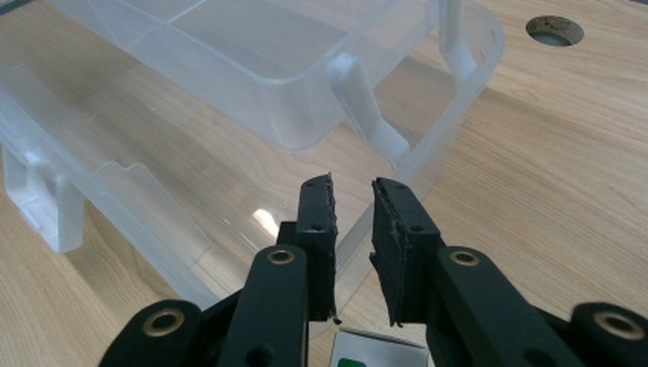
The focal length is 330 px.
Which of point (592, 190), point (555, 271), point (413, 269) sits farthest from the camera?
point (592, 190)

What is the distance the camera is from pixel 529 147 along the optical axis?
24.6cm

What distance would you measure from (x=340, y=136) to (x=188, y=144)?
0.409 feet

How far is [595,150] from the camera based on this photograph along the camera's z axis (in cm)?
24.0

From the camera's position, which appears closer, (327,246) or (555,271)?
(327,246)

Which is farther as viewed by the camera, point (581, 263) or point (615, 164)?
point (615, 164)

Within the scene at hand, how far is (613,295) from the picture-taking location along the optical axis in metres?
0.186

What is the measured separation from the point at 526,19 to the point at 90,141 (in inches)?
16.84

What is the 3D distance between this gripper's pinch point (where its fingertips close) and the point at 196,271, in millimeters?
141

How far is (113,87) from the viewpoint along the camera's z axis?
0.321 meters

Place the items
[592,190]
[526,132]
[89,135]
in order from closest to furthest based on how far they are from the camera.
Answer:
[592,190]
[526,132]
[89,135]

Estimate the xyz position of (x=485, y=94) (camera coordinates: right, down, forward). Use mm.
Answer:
(137, -75, 279)

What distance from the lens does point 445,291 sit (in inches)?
2.59

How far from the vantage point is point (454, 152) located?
0.817 ft

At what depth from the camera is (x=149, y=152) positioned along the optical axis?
0.272m

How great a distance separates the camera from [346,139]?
263mm

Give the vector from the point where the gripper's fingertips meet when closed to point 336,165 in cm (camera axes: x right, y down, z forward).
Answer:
(0.1, -2.0, 13.7)

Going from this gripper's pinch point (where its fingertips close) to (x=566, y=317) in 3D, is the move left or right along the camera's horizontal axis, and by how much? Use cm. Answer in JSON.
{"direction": "right", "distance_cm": 12.5}

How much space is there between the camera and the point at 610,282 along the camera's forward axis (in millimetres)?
190

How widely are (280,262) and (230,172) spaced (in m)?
0.196

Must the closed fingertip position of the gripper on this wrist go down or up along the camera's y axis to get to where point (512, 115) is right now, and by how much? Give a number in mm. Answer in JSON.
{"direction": "up", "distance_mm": 61}

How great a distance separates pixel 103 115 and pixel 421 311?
32.9cm

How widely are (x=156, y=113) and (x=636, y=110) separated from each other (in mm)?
395

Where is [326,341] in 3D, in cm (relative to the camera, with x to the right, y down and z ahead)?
(0.2, 8.8, 18.5)

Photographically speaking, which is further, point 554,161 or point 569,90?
point 569,90

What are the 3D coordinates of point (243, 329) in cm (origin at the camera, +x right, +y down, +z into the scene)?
(-1.3, 2.3, 5.3)

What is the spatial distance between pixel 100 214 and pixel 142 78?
0.152 metres
